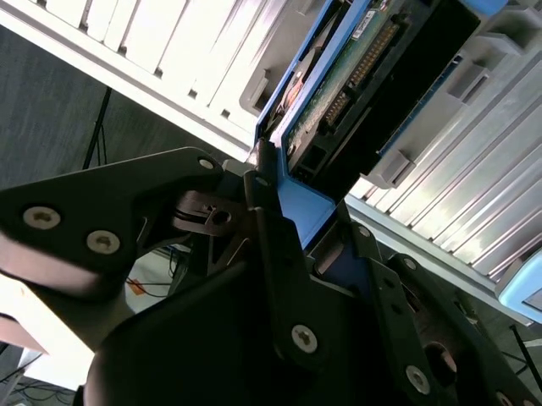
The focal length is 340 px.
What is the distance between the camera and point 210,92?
1.165 ft

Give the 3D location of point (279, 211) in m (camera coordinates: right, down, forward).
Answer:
(0.003, 0.003, 0.106)

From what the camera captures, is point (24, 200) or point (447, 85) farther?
point (447, 85)

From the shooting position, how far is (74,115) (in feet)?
3.91

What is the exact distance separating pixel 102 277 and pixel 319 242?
90mm

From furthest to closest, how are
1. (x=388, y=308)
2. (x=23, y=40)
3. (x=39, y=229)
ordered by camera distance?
(x=23, y=40)
(x=388, y=308)
(x=39, y=229)

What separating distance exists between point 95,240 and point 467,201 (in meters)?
0.45

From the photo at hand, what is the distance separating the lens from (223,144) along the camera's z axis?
1.261ft

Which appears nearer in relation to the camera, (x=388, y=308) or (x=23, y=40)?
(x=388, y=308)

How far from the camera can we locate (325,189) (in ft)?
0.43

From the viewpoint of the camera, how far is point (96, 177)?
0.08 m

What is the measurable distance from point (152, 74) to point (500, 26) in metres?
0.34

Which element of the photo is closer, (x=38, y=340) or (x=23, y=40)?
(x=38, y=340)

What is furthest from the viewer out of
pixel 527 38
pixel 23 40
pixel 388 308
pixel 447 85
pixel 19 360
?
pixel 19 360

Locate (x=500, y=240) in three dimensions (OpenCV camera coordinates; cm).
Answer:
(31.1, 5.4, 44.9)

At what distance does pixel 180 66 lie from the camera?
341mm

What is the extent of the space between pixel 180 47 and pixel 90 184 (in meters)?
0.30

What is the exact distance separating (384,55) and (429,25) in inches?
0.59

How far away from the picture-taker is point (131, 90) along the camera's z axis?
0.35 m

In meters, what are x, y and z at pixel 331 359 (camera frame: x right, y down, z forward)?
(0.013, 0.033, 0.070)

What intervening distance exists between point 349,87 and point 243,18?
0.821 ft

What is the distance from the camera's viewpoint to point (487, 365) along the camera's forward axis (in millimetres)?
87

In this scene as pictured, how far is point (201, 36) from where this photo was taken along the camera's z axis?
1.073ft
